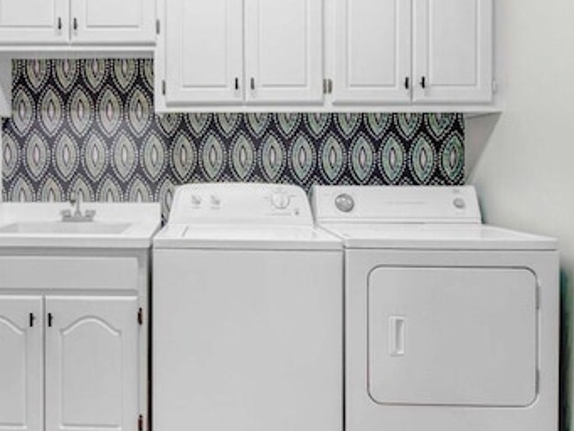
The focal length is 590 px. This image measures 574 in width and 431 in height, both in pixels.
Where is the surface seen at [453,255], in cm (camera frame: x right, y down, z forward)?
(54, 13, 213)

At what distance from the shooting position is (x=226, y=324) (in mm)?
2055

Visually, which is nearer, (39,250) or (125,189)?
(39,250)

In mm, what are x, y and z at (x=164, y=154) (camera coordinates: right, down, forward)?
(-570, -284, 2683)

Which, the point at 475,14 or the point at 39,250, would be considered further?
the point at 475,14

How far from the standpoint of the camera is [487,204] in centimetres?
272

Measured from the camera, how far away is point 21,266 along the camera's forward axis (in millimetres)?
2063

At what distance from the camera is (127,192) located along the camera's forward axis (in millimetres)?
2673

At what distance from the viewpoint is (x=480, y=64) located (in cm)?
252

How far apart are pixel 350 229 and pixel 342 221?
0.70ft

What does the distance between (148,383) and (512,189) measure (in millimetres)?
1611

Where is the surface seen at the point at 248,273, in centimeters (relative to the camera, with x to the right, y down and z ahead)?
(-14, 20, 205)

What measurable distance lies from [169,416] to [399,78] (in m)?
1.58

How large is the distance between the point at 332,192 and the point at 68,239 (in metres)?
1.18

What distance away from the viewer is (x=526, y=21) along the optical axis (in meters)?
2.37

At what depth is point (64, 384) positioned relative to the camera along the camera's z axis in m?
2.09

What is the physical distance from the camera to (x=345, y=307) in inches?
82.8

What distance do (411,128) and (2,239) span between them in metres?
1.84

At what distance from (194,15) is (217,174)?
2.40ft

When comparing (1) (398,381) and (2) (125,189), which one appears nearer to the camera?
(1) (398,381)

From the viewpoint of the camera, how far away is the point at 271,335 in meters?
2.07
